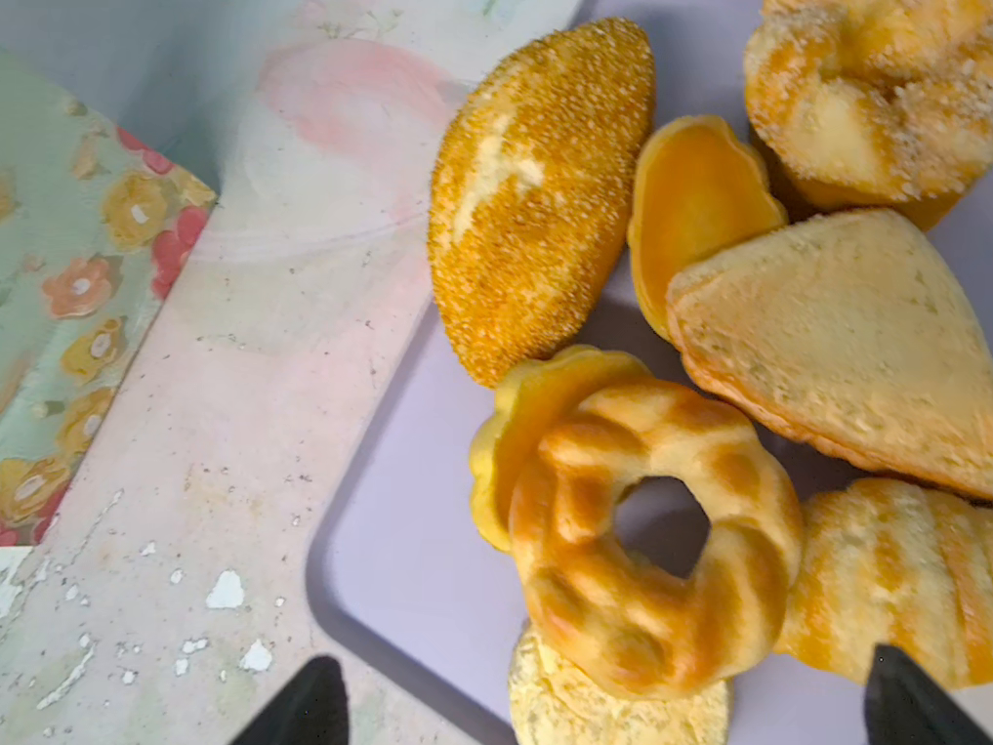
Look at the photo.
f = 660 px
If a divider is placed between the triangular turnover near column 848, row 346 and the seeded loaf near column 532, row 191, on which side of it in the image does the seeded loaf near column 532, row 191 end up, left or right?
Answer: Left
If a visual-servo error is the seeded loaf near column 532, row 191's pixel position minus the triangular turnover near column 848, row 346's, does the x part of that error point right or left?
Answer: Left
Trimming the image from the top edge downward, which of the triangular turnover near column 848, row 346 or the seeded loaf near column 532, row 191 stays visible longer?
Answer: The triangular turnover
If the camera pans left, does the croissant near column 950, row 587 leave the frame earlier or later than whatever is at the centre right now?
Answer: Earlier
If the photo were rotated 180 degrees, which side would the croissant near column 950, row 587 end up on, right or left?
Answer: Left
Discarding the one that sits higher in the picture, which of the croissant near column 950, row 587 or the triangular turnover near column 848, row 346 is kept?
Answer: The croissant
